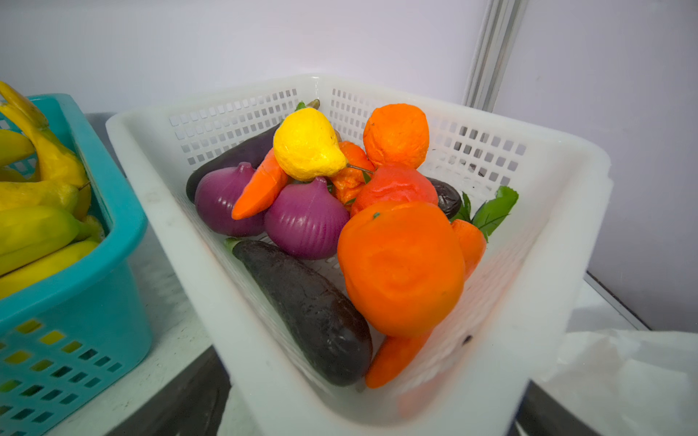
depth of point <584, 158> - 7.1 inches
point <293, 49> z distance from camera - 13.1 inches
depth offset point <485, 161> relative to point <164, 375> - 3.3 inches
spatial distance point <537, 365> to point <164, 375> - 7.9 inches
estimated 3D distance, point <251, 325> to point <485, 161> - 9.7 inches
